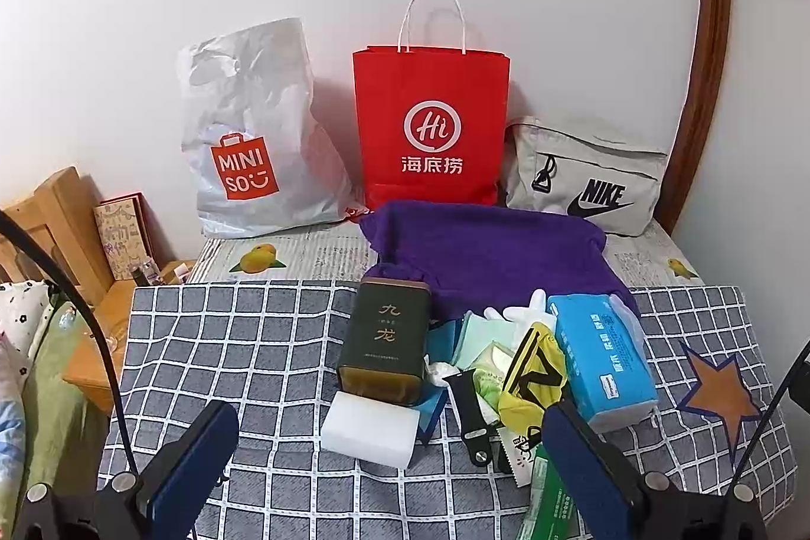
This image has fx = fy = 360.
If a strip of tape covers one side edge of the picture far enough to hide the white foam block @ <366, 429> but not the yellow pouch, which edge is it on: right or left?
left
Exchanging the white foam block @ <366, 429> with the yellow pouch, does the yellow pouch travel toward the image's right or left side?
left
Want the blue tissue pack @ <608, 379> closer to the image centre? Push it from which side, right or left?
right
